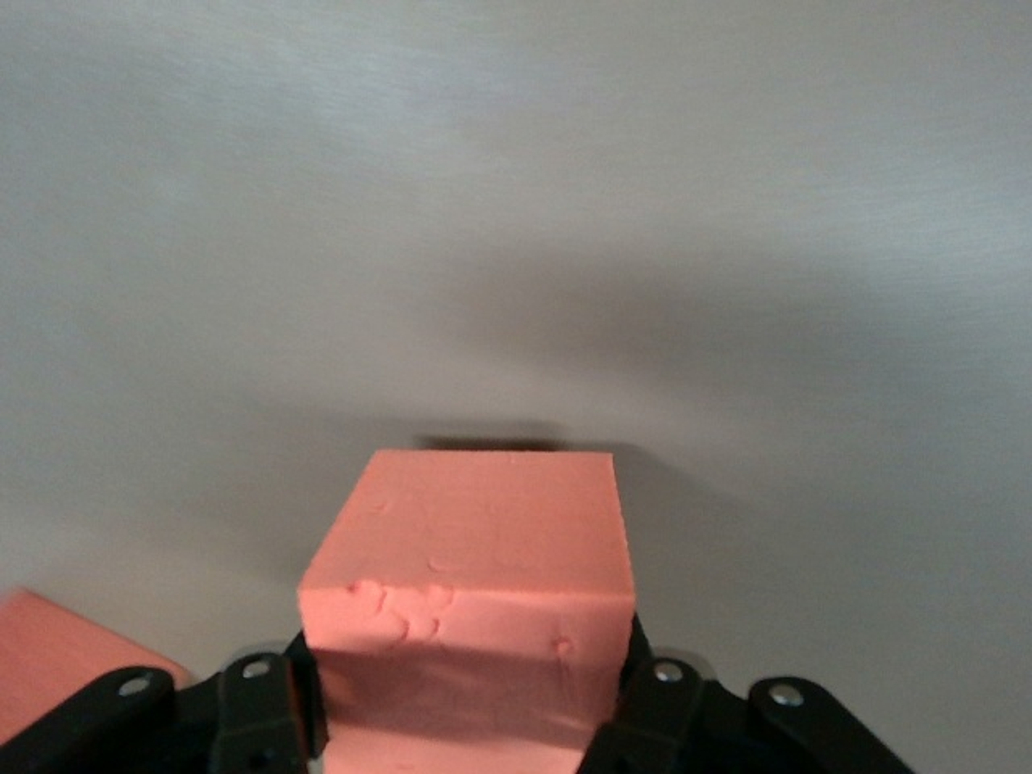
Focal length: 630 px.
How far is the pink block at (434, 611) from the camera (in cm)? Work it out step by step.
True size ≈ 6.0 cm
Edges: (302, 611), (632, 611)
Apparent size = 632 - 302 = 330 px
Distance from the camera = focal length * true size / apparent size = 630 * 6.0 / 330 = 11.5 cm
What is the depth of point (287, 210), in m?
0.169
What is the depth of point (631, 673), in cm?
12.0
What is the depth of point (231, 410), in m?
0.188
